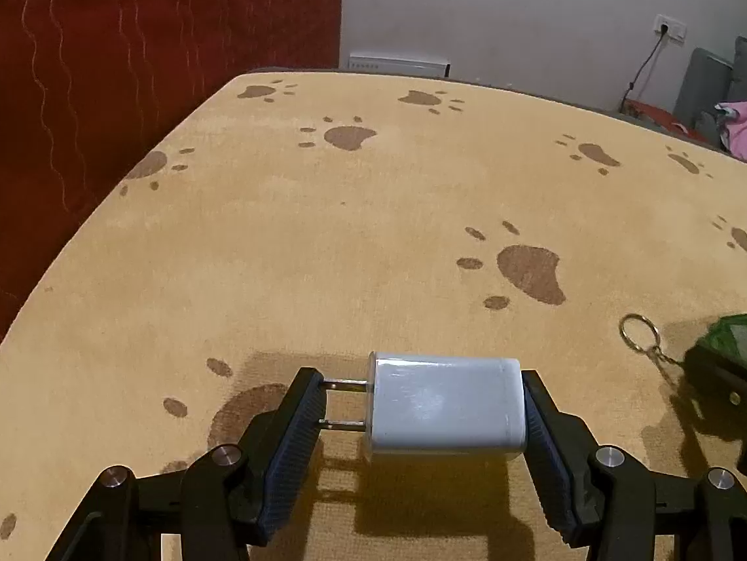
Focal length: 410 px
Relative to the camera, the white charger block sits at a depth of 0.10 m.
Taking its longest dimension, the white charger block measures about 0.04 m.
